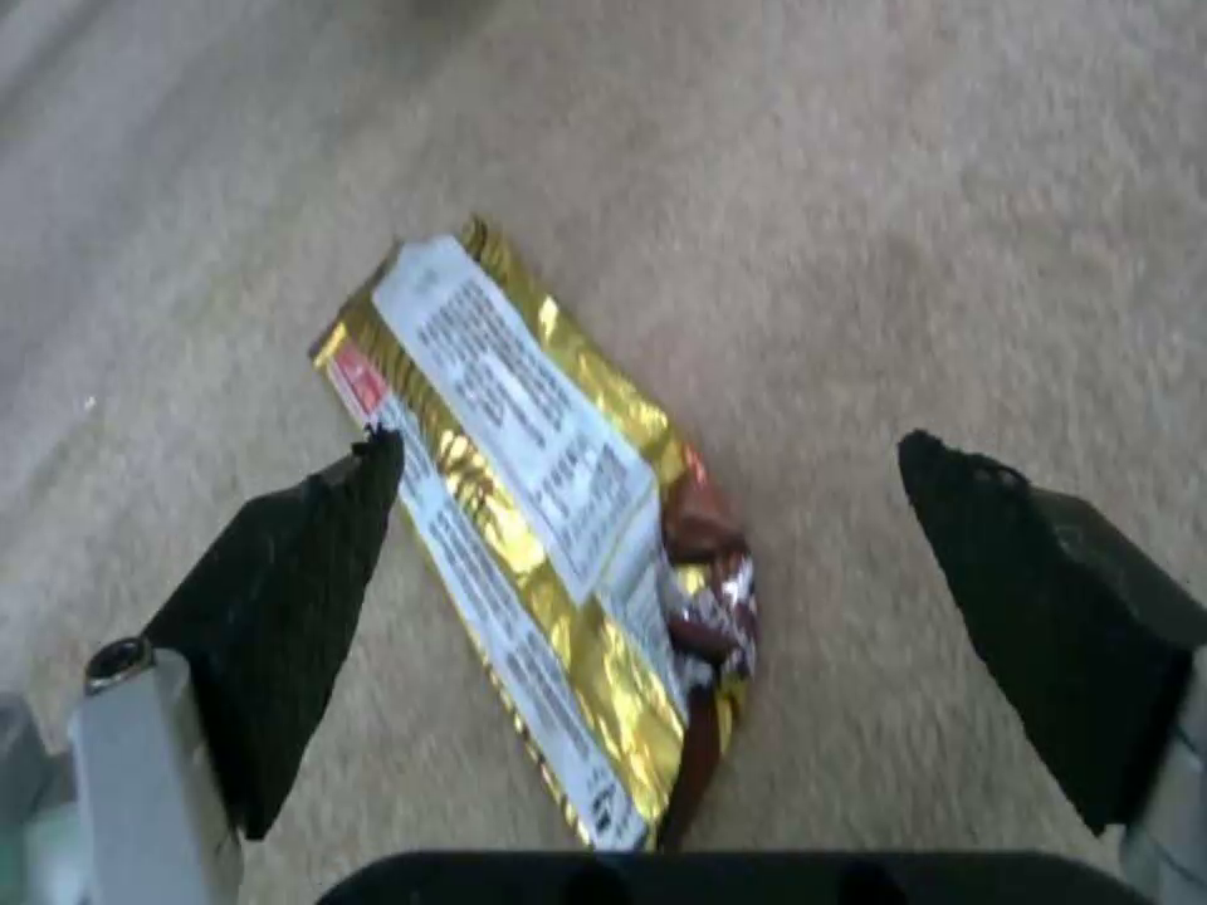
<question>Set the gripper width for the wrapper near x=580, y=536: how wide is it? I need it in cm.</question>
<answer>About 7.6 cm across.</answer>
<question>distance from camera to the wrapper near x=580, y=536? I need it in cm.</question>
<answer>16.1 cm.</answer>
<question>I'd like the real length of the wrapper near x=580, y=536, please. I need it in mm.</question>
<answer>It's 170 mm long.</answer>
